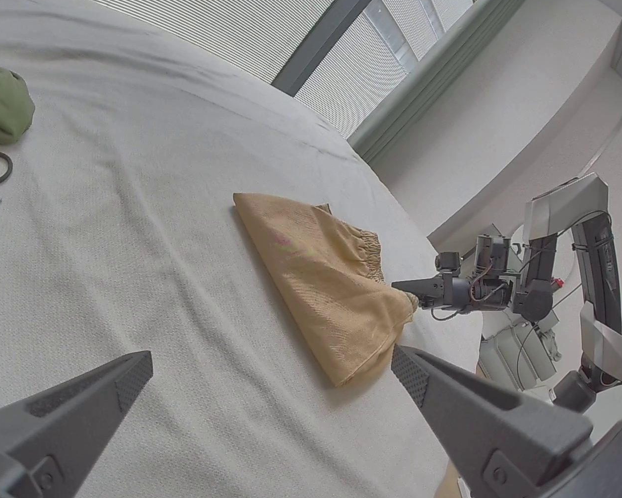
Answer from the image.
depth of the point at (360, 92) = 1.57 m
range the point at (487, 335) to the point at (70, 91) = 3.17 m
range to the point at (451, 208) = 1.89 m
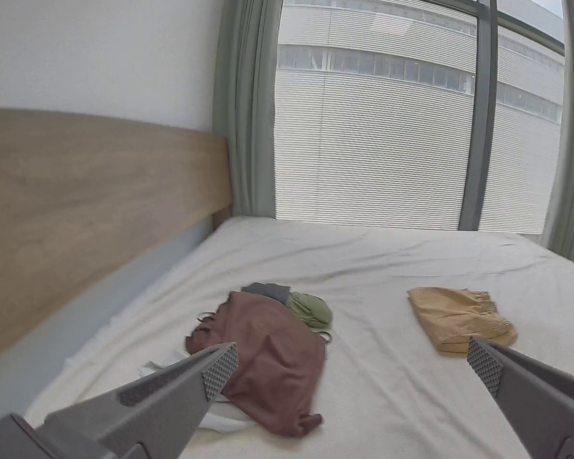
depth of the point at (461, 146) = 1.37 m
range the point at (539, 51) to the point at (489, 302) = 2.15 m
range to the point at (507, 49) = 1.05 m
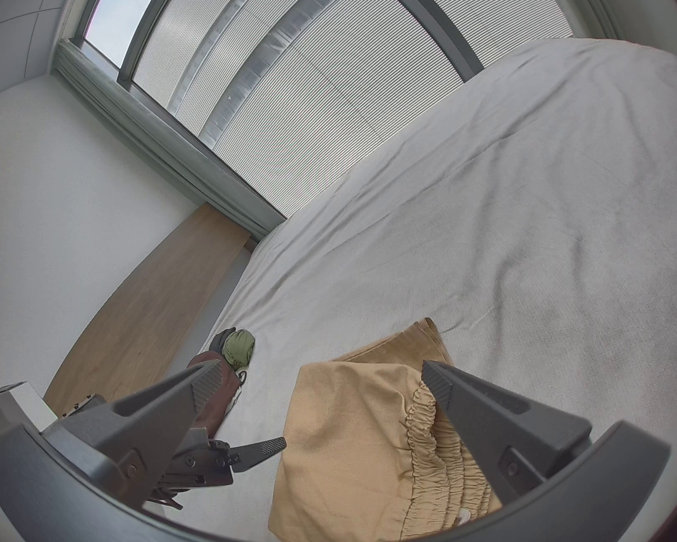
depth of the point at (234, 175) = 1.20 m
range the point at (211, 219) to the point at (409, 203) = 1.26 m
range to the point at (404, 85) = 0.84 m
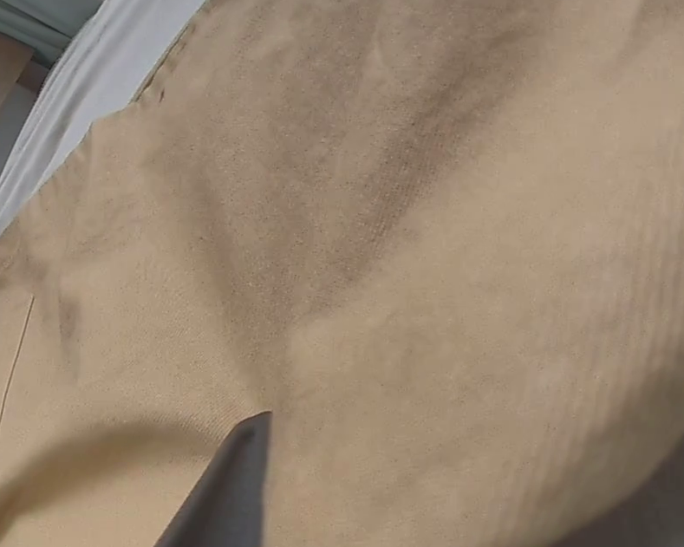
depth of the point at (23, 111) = 0.93 m
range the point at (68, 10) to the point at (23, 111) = 0.30 m
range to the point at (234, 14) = 0.20 m
